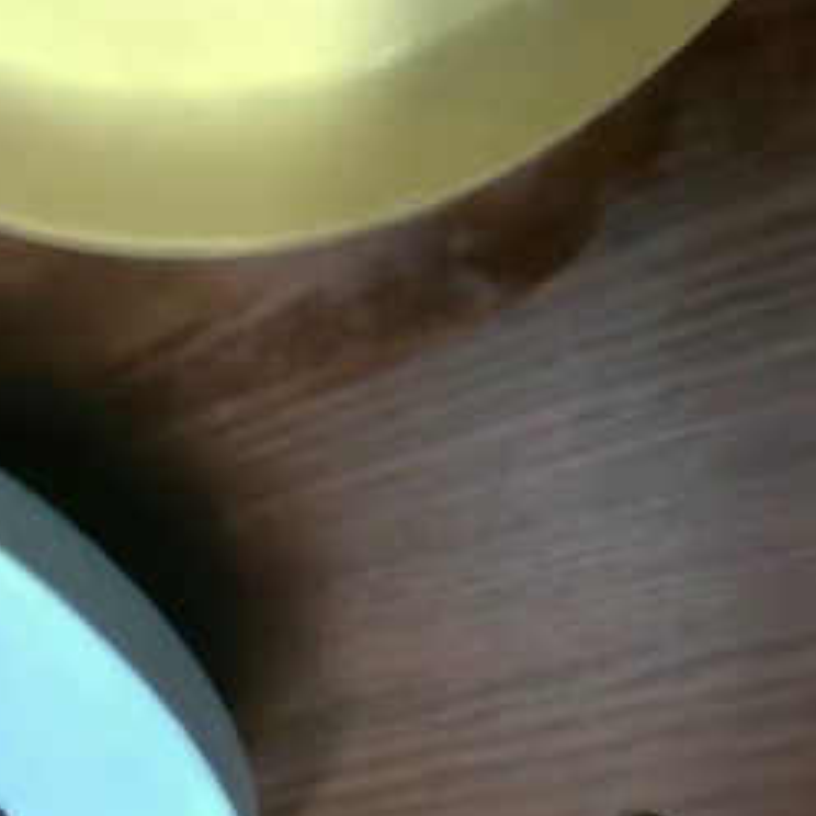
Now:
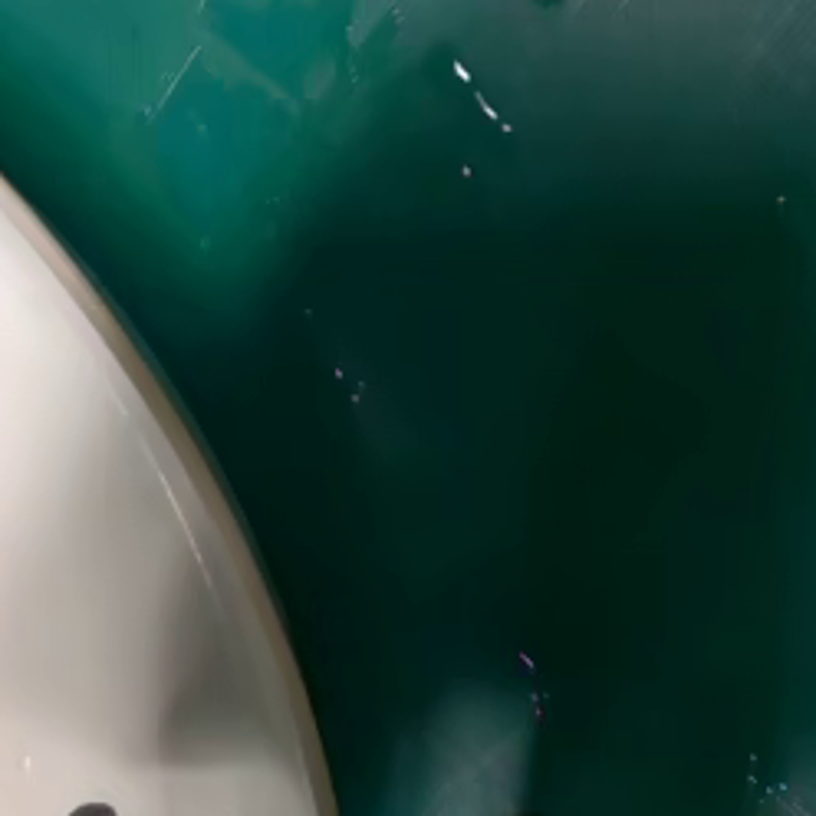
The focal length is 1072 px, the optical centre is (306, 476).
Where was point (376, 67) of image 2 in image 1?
out of view
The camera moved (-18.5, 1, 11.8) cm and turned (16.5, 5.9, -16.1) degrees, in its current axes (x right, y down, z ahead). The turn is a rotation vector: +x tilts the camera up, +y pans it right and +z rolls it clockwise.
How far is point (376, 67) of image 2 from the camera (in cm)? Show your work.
In image 1: out of view, so can't triangulate
Estimated depth ≈ 8.8 cm
